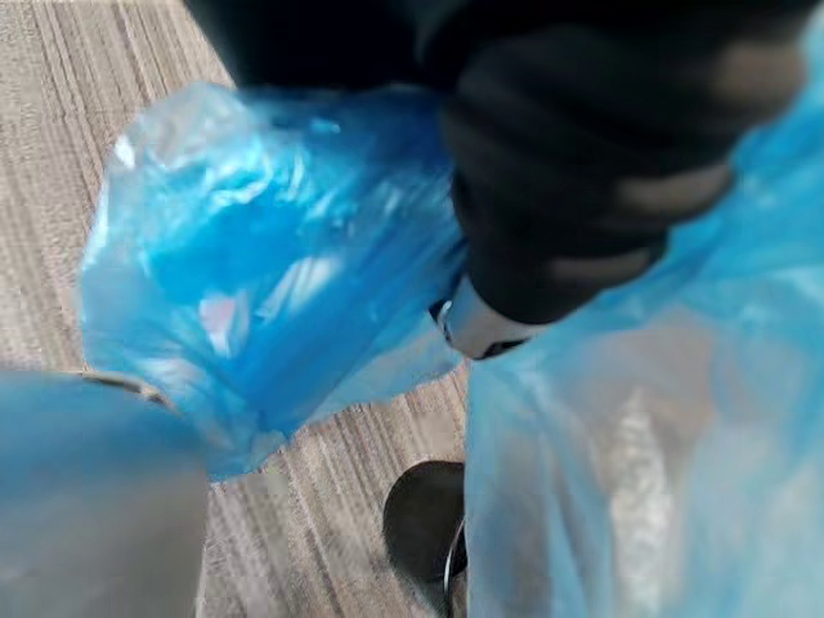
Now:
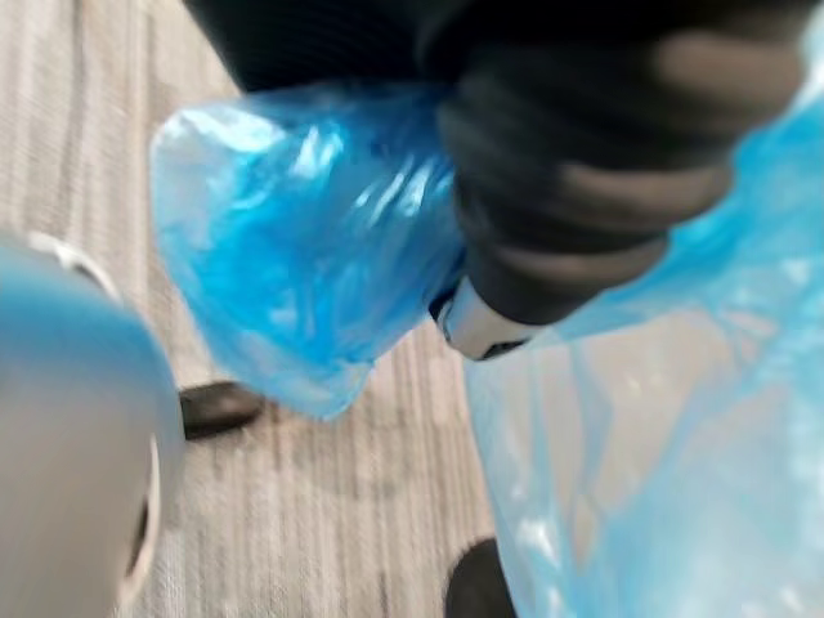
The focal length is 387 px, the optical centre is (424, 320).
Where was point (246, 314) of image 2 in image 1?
moved
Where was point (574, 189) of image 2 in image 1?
on the gripper
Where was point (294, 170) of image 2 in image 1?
moved
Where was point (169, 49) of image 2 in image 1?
out of view
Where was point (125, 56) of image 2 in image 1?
out of view
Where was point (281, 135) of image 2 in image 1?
moved
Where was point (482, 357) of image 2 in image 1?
on the gripper
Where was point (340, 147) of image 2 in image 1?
moved
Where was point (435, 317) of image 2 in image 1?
on the gripper
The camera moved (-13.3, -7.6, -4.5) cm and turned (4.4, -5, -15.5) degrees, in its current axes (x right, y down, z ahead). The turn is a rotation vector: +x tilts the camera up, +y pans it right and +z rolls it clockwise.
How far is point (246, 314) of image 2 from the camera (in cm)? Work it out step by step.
Match in image 1: it moved, so can't triangulate
Estimated depth: about 9.2 cm
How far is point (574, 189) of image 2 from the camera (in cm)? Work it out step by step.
Match in image 1: it moves with the camera, so can't triangulate
Estimated depth: about 5.7 cm
